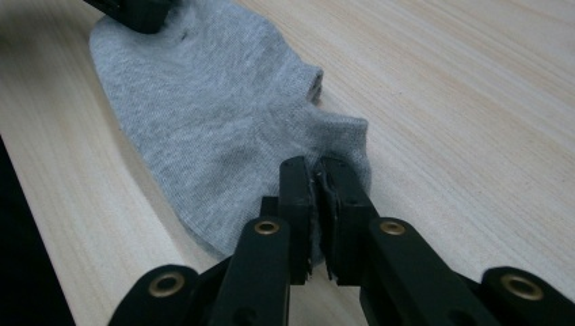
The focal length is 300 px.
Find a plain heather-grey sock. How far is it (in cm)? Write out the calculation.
Pixel: (212, 88)
Edges: (137, 150), (313, 66)
Span in pixels = √((313 - 137)² + (150 - 66)²) = 195 px
True span ≈ 7.8 cm
Distance = focal length × true span / span in pixels = 300 × 7.8 / 195 = 12.0 cm
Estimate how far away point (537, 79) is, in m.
0.136
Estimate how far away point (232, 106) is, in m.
0.124
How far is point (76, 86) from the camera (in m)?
0.159
